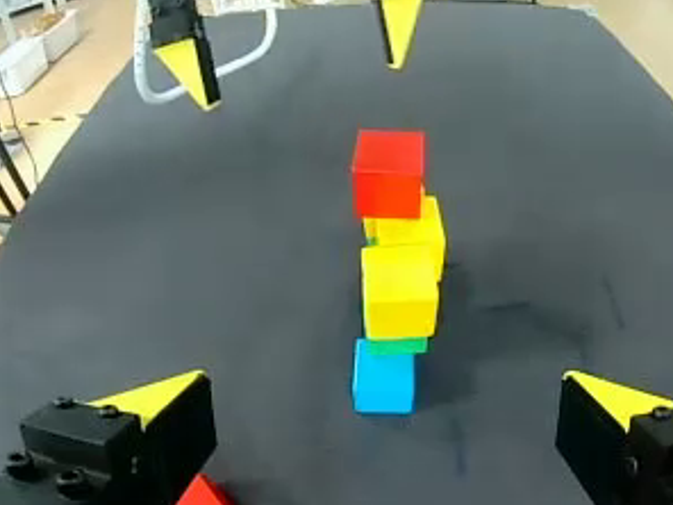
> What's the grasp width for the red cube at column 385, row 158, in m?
The red cube at column 385, row 158: about 0.029 metres.
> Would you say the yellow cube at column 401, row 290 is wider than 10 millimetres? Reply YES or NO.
YES.
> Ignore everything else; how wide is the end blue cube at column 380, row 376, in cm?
Maybe 2.9 centimetres.
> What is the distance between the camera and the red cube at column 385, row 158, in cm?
Around 20.9 centimetres.
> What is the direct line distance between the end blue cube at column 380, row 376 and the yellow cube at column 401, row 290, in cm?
~6.2 centimetres
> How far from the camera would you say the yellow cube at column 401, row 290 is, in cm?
That's 19.4 centimetres.
